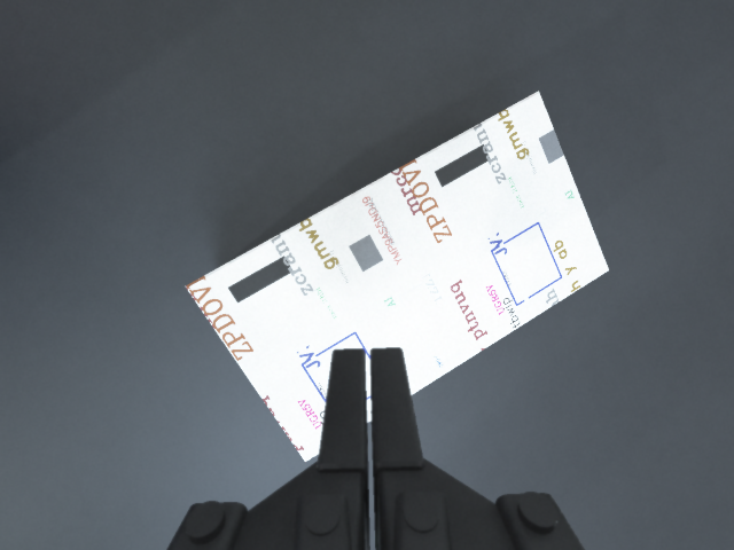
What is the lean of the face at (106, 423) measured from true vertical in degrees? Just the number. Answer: 90
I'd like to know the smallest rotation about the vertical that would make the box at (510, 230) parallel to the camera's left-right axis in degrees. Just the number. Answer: 29
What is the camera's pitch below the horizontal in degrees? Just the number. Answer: 77
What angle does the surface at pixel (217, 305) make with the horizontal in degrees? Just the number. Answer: 0
